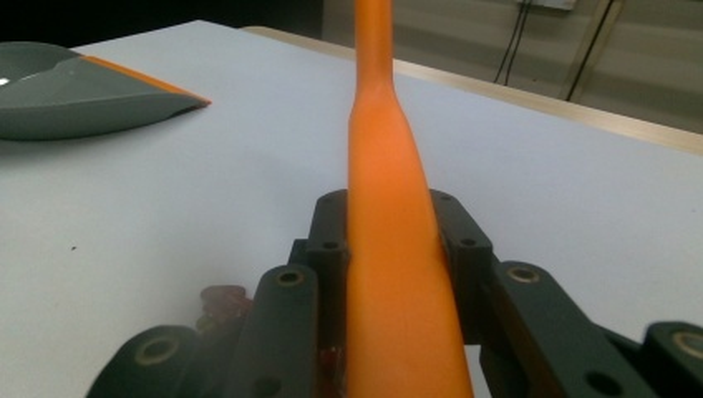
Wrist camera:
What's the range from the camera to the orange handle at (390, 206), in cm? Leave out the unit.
9.0

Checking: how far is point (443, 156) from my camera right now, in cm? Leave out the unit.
24.5

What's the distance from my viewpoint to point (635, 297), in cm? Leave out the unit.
15.9

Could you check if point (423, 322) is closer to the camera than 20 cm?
Yes

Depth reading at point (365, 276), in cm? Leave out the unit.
7.7

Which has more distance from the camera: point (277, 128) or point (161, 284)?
point (277, 128)

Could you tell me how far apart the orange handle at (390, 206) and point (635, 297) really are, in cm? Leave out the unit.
14.3

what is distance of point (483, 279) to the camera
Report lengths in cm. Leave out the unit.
7.5

